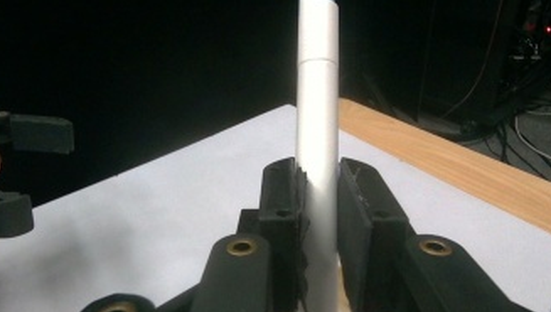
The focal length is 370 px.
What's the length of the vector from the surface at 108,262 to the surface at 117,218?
2 in

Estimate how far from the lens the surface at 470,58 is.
50 in

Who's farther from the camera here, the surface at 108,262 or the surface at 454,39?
the surface at 454,39

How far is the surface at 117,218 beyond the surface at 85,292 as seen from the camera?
3 in

